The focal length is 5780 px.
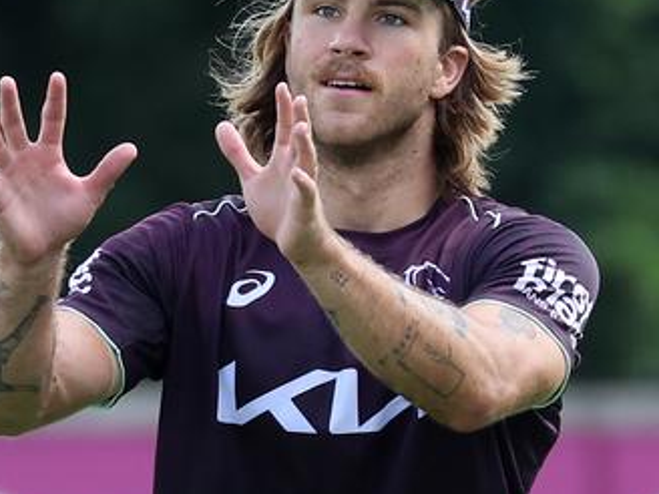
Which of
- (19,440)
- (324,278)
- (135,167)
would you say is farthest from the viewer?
(135,167)

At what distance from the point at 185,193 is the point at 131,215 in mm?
1612

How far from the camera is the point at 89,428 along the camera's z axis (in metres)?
27.3

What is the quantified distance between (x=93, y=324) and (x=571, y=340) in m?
0.86

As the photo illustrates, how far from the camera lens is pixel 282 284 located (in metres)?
10.5

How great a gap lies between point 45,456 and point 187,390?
16715 mm

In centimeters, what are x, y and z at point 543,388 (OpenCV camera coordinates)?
(37, 25, 1009)

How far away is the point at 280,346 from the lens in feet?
33.8

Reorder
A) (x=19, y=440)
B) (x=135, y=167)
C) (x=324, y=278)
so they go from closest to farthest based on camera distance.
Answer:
(x=324, y=278), (x=19, y=440), (x=135, y=167)

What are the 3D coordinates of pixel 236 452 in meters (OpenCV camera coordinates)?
(-0.17, 0.36, 10.24)

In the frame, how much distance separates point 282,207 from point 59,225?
0.51 meters

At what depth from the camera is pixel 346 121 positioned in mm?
10500

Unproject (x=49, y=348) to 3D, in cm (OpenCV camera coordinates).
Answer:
(-49, 18, 1001)

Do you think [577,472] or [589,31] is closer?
[577,472]

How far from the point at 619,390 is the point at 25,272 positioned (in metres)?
30.7

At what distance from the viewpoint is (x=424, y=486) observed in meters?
10.1

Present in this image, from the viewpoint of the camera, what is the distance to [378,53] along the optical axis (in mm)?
10586

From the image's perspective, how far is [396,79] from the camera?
34.8 ft

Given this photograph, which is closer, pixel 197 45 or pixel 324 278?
pixel 324 278

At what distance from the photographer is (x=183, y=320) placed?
1053 cm

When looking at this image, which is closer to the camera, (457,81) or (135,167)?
(457,81)

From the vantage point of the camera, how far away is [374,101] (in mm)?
10563

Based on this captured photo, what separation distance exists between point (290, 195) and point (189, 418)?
0.94 m
